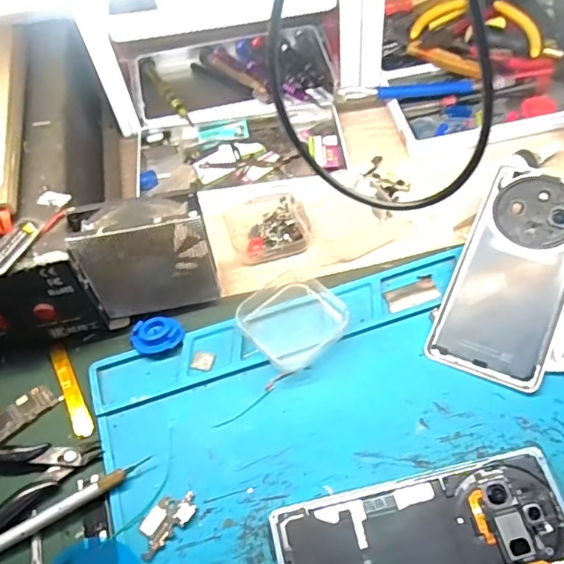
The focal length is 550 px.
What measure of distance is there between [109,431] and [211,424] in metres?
0.065

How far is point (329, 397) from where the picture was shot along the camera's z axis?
1.141 feet

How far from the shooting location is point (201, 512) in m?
0.312

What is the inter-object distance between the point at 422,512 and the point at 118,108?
40.2cm

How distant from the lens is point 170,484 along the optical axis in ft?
1.060

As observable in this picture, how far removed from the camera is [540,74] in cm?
50.4

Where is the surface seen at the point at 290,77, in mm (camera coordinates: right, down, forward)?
(8, -182, 518)

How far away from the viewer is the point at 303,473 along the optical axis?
32.2cm

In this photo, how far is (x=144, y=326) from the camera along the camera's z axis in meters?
0.382

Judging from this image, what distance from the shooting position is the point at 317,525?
293 millimetres

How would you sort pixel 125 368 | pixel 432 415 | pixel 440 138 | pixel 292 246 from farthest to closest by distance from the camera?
pixel 440 138, pixel 292 246, pixel 125 368, pixel 432 415

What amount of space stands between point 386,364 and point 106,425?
0.608 ft

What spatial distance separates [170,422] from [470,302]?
216 millimetres

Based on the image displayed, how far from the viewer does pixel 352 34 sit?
1.589 ft

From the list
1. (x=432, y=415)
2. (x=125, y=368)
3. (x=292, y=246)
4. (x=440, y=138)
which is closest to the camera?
(x=432, y=415)

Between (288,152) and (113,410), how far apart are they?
0.261 meters

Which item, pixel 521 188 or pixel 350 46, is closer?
pixel 521 188

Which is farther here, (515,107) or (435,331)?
(515,107)

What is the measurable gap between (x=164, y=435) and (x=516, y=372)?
229 millimetres

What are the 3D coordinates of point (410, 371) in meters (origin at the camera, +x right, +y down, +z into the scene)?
(0.084, 0.059, 0.352)

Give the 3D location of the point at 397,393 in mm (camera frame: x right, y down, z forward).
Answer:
(74, 72, 344)

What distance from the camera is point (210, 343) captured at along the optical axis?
0.376 meters

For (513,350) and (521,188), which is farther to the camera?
(521,188)
